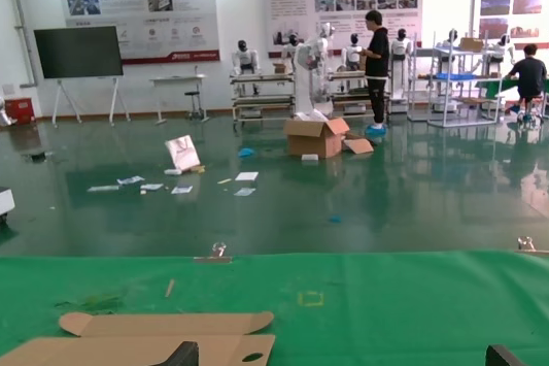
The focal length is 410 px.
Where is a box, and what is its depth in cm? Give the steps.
Position in the image: (310, 137)
Opposite edges: (288, 139), (341, 138)
Size in pixels = √((341 − 288)² + (139 − 138)²) = 53 px
Physical size ≈ 56.5 cm
Depth = focal length × physical size / size in pixels = 410 × 56.5 / 53 = 437.1 cm
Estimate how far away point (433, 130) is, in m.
5.575
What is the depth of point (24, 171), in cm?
398.8
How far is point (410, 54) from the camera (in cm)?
590.2
